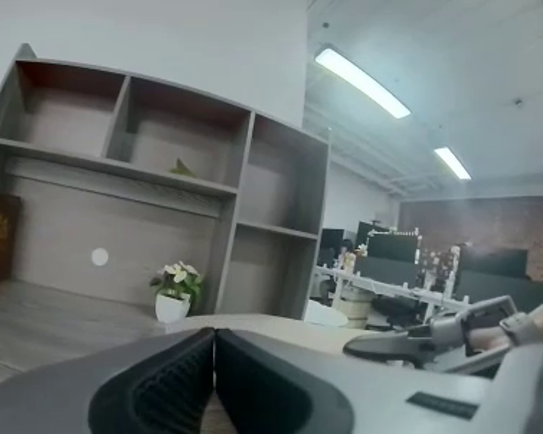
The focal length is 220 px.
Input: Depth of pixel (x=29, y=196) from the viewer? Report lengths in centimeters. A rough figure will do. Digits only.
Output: 33
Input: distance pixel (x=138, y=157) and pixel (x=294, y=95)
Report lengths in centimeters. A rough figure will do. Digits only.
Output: 59
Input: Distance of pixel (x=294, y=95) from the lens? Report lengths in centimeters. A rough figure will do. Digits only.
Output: 77
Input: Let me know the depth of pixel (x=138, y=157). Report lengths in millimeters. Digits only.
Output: 493
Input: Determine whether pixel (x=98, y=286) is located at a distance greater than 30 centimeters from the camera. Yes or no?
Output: Yes.
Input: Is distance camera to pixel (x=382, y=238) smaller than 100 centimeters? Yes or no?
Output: No.
